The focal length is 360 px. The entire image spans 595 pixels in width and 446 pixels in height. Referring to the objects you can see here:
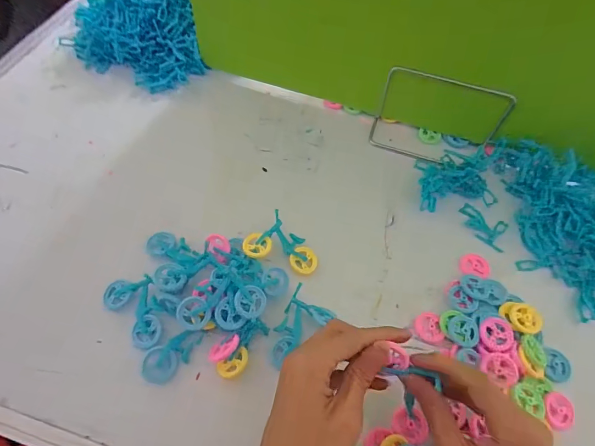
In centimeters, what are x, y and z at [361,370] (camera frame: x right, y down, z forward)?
(4.4, 10.1, 24.9)

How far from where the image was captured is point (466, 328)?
35.0cm

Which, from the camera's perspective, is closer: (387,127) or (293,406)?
(293,406)

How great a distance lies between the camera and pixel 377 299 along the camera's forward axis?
0.38 m

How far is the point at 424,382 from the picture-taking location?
9.94 inches

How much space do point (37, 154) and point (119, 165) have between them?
10.8 cm

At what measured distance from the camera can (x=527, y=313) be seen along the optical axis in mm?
358

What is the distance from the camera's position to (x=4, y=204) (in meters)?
0.39

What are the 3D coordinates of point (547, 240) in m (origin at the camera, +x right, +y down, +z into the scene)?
(0.280, 0.020, 0.412)

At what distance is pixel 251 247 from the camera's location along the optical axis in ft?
1.21

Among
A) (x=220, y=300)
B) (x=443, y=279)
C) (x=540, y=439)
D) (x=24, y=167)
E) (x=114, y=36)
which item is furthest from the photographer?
(x=114, y=36)

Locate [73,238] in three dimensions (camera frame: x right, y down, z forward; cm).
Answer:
(-23.2, 1.6, 37.4)

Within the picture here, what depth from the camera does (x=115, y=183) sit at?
0.41 metres

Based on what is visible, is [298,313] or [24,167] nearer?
[298,313]

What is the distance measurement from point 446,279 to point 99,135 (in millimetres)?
448

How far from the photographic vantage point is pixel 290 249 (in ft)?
1.25

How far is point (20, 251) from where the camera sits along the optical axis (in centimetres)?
36.5

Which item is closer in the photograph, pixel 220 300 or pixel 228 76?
pixel 220 300

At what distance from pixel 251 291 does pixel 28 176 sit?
1.013 ft

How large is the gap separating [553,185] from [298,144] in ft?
1.00

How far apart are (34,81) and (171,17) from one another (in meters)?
0.21

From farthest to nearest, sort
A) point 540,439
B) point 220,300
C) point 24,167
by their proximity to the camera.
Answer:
point 24,167
point 220,300
point 540,439

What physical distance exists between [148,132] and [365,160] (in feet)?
0.92
